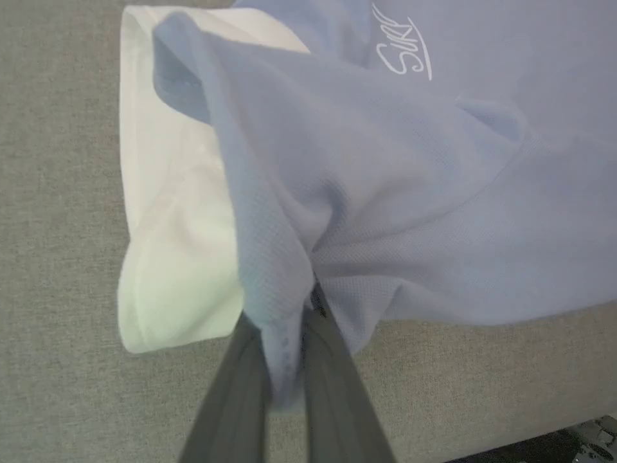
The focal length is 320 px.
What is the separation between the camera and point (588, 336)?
8.26 inches

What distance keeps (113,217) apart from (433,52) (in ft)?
0.714

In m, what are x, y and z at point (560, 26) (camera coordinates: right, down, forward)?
(0.196, -0.159, 0.241)

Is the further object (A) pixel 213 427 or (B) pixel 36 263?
(B) pixel 36 263

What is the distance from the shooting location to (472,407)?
0.189 metres

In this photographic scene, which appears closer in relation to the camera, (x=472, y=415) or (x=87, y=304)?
(x=87, y=304)

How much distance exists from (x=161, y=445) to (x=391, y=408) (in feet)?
0.390

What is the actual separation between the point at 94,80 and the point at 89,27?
0.133 feet

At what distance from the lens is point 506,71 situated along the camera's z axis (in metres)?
0.216

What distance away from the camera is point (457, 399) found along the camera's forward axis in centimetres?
18.6

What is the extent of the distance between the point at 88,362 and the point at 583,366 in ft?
0.955

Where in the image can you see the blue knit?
[466, 192]

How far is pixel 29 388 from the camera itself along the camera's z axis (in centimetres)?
14.3

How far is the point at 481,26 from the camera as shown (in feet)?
0.733

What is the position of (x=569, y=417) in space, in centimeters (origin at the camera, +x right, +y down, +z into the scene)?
(16.5, 11.8, 20.2)

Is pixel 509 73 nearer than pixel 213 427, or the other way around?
pixel 213 427

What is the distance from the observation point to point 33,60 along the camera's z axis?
0.173m

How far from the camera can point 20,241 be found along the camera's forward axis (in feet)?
0.498
